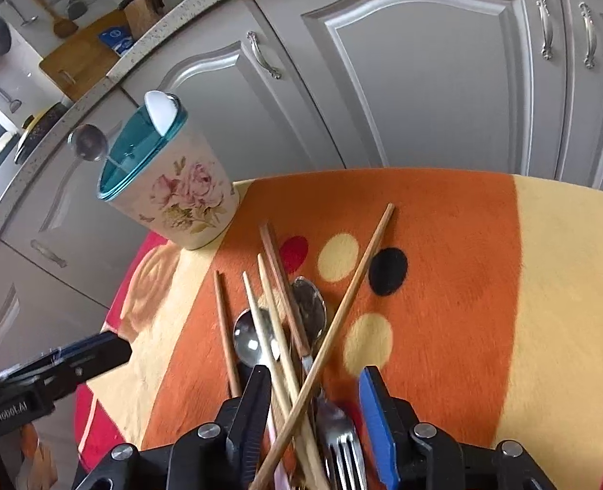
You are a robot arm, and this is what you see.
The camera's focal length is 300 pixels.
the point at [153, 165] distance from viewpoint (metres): 0.221
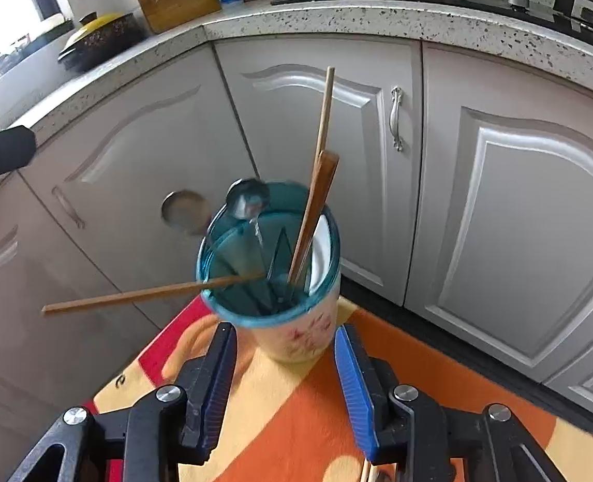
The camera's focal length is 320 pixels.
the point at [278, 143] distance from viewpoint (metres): 0.692
